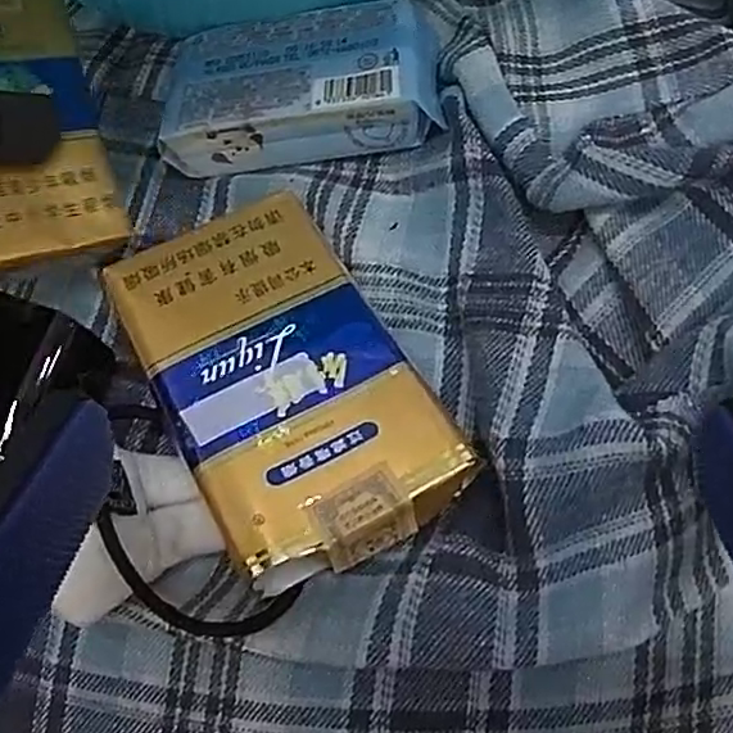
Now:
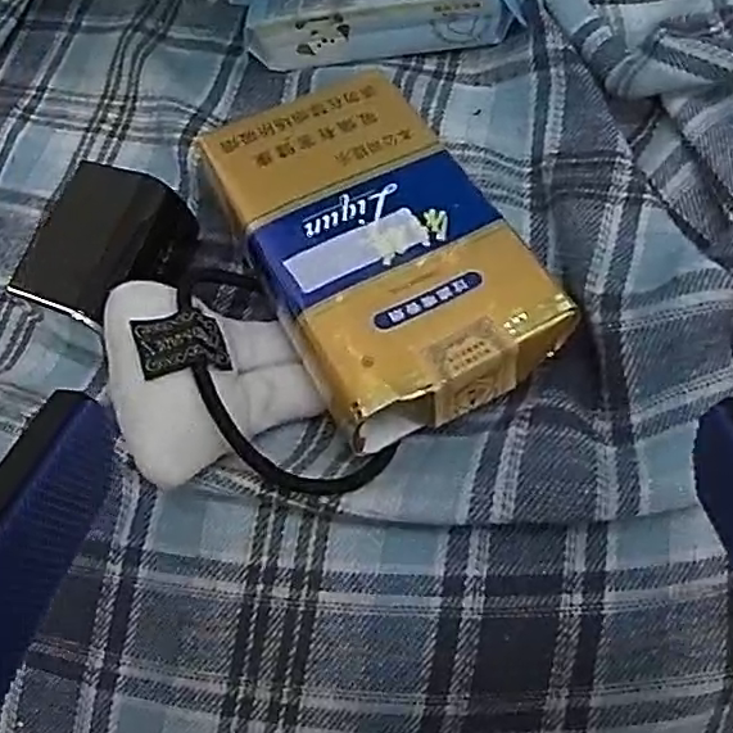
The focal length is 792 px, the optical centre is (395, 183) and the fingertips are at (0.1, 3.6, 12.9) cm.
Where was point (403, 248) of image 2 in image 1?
[298, 396]
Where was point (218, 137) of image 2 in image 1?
[123, 271]
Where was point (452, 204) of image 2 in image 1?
[351, 348]
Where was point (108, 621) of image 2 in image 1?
out of view
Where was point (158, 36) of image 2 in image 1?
[82, 136]
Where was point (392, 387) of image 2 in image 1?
[283, 546]
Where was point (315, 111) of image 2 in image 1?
[218, 240]
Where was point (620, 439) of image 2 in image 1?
[525, 584]
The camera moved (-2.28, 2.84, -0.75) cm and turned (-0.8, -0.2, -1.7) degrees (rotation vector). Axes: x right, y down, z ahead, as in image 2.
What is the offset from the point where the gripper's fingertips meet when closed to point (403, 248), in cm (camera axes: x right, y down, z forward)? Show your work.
In image 1: (298, 396)
Lens distortion: small
With the camera's turn undone = (298, 396) rotated by (0.8, 0.2, 1.7) degrees = (295, 381)
Disparity in y = 381 - 248 = 133 px
Pixels from centre = 381 - 183 = 198 px
Depth = (focal length × move down - pixels from centre × move ahead) / disparity = (792 × 2.84 - 198 × (-0.75)) / 133 = (2249.28 - (-148.5)) / 133 = 2397.78 / 133 = 18.0 cm
Right of the camera = (x - centre x) × depth / focal length = (403 - 395) × 18.0 / 792 = 0.2 cm
Down from the camera = (y - centre y) × depth / focal length = (248 - 183) × 18.0 / 792 = 1.5 cm
From the fingertips = (right, down, depth) - fingertips = (0.2, 1.5, 18.0) - (0.1, 3.6, 12.9) = (0.1, -2.1, 5.1) cm
If I closed now, would that point be between the fingertips? no
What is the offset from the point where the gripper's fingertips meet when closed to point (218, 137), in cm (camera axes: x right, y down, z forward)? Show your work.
In image 1: (123, 271)
Lens distortion: small
With the camera's turn undone = (123, 271) rotated by (0.8, 0.2, 1.7) degrees = (124, 252)
Disparity in y = 252 - 137 = 115 px
Pixels from centre = 252 - 183 = 69 px
Depth = (focal length × move down - pixels from centre × move ahead) / disparity = (792 × 2.84 - 69 × (-0.75)) / 115 = (2249.28 - (-51.75)) / 115 = 2301.03 / 115 = 20.0 cm
Right of the camera = (x - centre x) × depth / focal length = (218 - 395) × 20.0 / 792 = -4.5 cm
Down from the camera = (y - centre y) × depth / focal length = (137 - 183) × 20.0 / 792 = -1.2 cm
From the fingertips = (right, down, depth) - fingertips = (-4.5, -1.2, 20.0) - (0.1, 3.6, 12.9) = (-4.6, -4.8, 7.1) cm
If I closed now, would that point be between the fingertips? no
